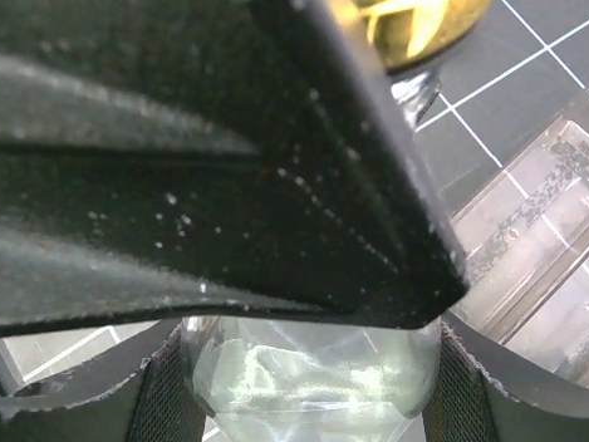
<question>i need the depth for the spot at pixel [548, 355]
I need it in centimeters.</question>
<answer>about 34.7 cm</answer>
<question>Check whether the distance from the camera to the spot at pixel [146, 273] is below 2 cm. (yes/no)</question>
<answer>no</answer>
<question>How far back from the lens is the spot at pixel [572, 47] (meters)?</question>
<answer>about 0.424 m</answer>
